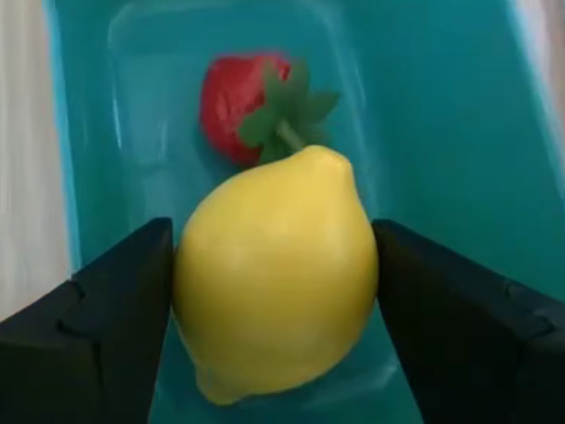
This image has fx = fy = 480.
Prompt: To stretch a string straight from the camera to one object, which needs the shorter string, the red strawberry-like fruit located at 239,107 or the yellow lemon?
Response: The yellow lemon.

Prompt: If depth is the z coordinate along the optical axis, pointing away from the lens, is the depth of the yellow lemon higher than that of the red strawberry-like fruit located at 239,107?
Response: No.

